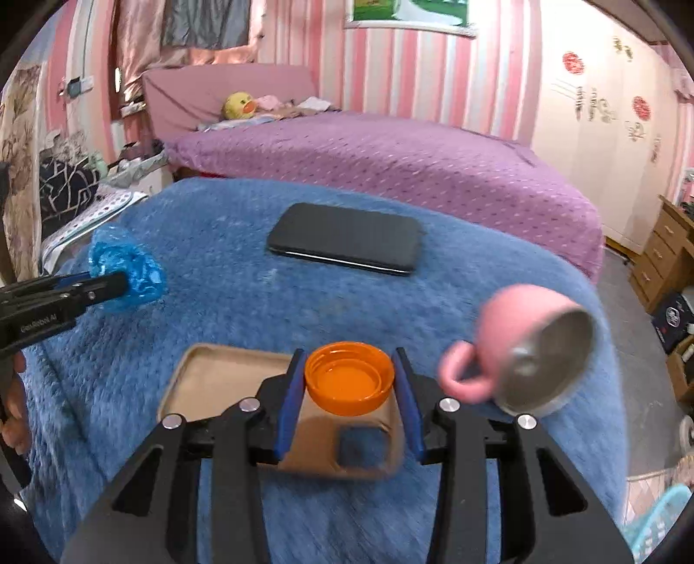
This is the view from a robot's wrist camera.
<question>how far away is the spot at pixel (307, 123) from the camera in this shot</question>
<answer>roughly 131.0 centimetres</answer>
<question>Which lies at the greater depth: the spot at pixel (540, 108) or the spot at pixel (244, 335)?</question>
<answer>the spot at pixel (540, 108)</answer>
<question>When you look at this photo, can you tell me which of the two, the spot at pixel (527, 294) or the spot at pixel (397, 133), is positioned farther away from the camera that took it?</question>
<answer>the spot at pixel (397, 133)</answer>
